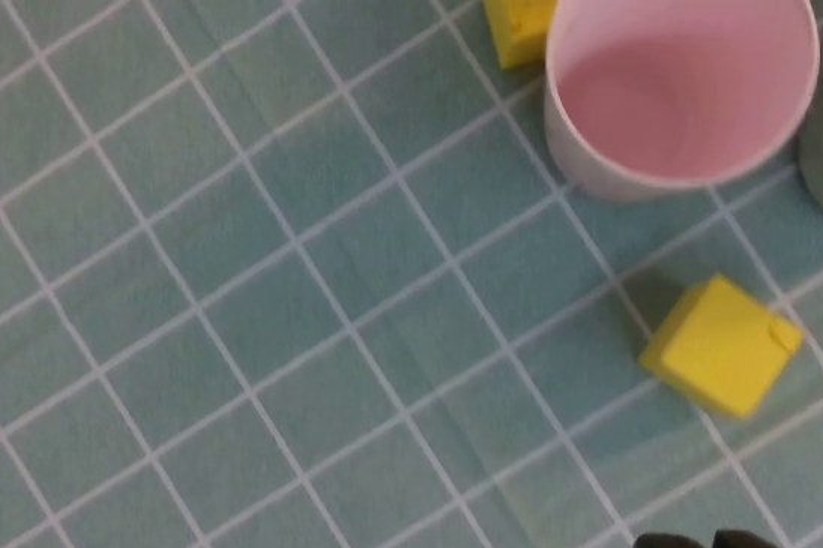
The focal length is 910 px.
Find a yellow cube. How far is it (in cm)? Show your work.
Pixel: (721, 344)
Edges: (670, 312), (773, 383)
Apparent size = √((773 - 670)² + (383 - 312)²) = 125 px
Physical size ≈ 4.4 cm
Distance from the camera = focal length · physical size / apparent size = 910 · 4.4 / 125 = 32.0 cm
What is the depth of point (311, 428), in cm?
37.2
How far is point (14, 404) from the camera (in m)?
0.386
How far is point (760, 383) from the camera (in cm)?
31.7
